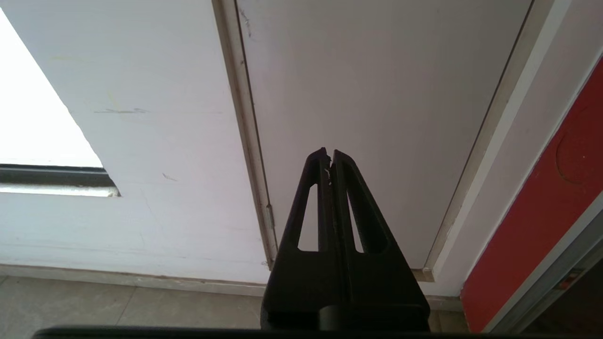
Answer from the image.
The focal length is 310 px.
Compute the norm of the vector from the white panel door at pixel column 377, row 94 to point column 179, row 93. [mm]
I'd say 420 millimeters.

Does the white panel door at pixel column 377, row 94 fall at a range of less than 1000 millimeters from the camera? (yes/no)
Yes

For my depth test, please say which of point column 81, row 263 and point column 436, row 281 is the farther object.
That would be point column 81, row 263.

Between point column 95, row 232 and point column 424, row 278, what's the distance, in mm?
It's about 1151 millimeters.

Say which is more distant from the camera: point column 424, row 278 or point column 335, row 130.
Point column 424, row 278, I'd say.

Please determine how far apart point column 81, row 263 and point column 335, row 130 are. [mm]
It comes to 1206 millimeters.

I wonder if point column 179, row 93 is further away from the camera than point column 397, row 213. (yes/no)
No

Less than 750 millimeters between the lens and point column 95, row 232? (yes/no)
No

